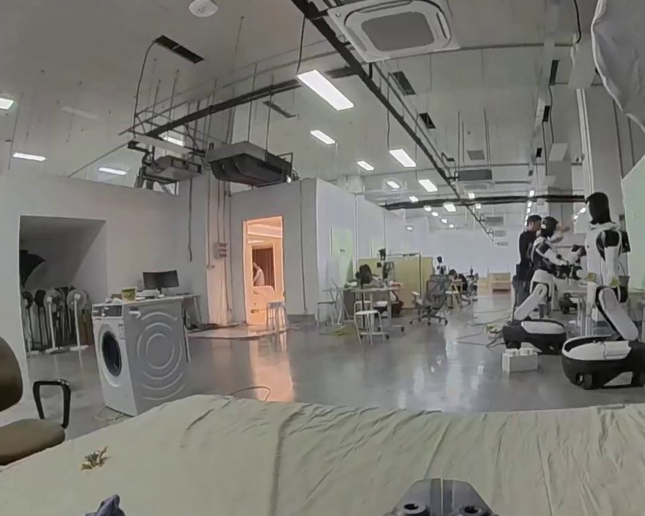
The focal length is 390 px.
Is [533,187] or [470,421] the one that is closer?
[470,421]

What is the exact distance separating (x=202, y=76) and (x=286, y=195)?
123.95 inches

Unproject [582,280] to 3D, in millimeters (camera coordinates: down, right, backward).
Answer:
(123, 1904, -2403)

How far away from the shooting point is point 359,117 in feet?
26.895

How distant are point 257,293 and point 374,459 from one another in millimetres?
7985

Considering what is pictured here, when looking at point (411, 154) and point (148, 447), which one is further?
point (411, 154)

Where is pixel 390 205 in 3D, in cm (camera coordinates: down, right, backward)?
(-117.8, 146.2, -846.8)

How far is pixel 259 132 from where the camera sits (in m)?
8.571

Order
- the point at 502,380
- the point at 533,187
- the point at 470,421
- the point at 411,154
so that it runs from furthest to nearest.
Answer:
the point at 411,154, the point at 533,187, the point at 502,380, the point at 470,421

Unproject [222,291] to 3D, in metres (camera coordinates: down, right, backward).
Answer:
(0.688, -2.263, -8.625)

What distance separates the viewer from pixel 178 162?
809.9 centimetres

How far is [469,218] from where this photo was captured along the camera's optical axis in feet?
25.032

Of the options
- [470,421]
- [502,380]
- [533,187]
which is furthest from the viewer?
[533,187]

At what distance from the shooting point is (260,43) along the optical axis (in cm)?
643.2

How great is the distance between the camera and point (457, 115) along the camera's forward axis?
8.551 metres

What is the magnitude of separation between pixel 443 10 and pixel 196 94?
6522 millimetres

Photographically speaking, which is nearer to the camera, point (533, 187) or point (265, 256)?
point (533, 187)

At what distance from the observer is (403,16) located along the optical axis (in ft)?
10.214

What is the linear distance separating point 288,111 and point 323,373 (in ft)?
21.552

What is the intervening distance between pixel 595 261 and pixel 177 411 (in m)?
2.911

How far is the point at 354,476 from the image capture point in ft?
2.499

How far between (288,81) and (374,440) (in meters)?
5.570

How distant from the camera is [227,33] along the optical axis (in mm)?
6103
